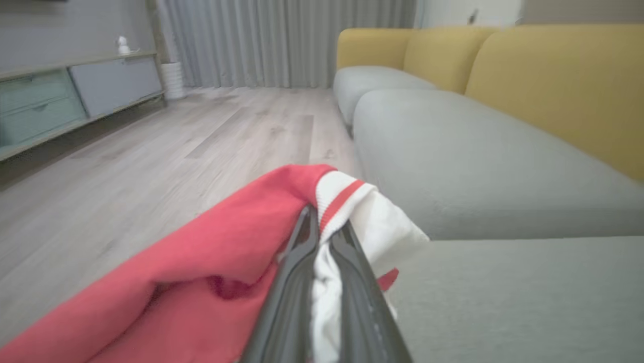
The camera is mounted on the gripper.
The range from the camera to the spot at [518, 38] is 0.984 metres.
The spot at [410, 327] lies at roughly 0.224 metres from the camera.
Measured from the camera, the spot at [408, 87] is 1.366 metres away.
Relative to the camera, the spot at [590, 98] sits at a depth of 0.682 metres.
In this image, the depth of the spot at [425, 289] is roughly 0.263 metres.
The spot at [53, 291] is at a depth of 0.661 metres.
